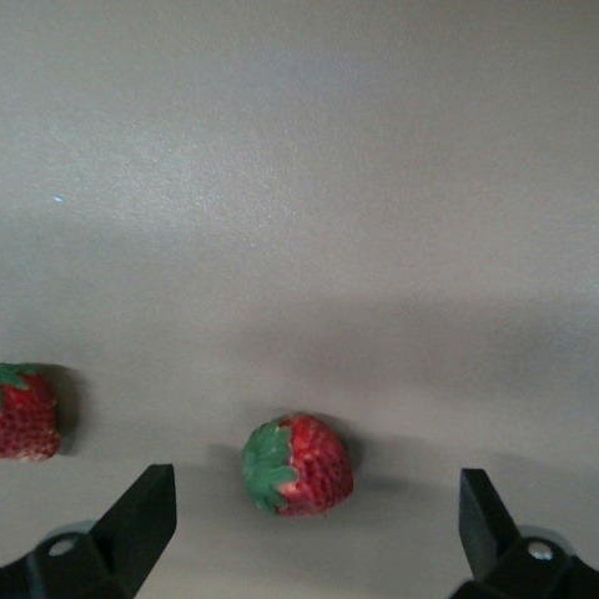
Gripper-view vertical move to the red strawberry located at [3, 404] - up
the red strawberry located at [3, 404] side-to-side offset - left 9.9cm
